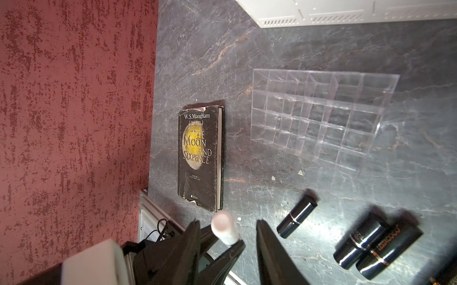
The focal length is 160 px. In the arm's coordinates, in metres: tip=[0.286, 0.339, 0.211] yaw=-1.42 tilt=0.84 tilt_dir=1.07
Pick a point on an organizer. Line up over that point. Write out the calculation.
Organizer: pixel (318, 112)
Where the gripper would land: (313, 176)
Offset right in the picture: about 0.007 m
Offset up in the picture: about 0.090 m
Picture right, in the arm's axes = (cos(yaw), sin(yaw)) = (cos(-1.42), sin(-1.42)) = (0.150, -0.989)
Picture up, in the arm's axes = (-sin(yaw), cos(yaw)) = (0.989, 0.150)
Move = offset right * picture right + offset up * picture up = 0.007 * (0.150, -0.989) + 0.090 * (0.989, 0.150) = (0.090, 0.007) m
New position = tip + move = (0.286, 0.339) + (0.090, 0.007) = (0.376, 0.346) m
Distance to move = sqrt(0.090^2 + 0.007^2) = 0.090 m
Already lined up (within 0.02 m)? 0.090 >= 0.02, so no
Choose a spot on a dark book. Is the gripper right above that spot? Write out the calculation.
Dark book: pixel (200, 159)
Where the gripper would land: (313, 176)
Offset right in the picture: about -0.231 m
Offset up in the picture: about 0.008 m
Picture right, in the arm's axes = (cos(yaw), sin(yaw)) = (cos(-1.42), sin(-1.42)) = (0.150, -0.989)
Picture up, in the arm's axes = (-sin(yaw), cos(yaw)) = (0.989, 0.150)
Move = offset right * picture right + offset up * picture up = -0.231 * (0.150, -0.989) + 0.008 * (0.989, 0.150) = (-0.027, 0.230) m
New position = tip + move = (0.286, 0.339) + (-0.027, 0.230) = (0.259, 0.569) m
Distance to move = sqrt((-0.027)^2 + 0.230^2) = 0.232 m
Lined up (within 0.02 m)? 0.232 >= 0.02, so no
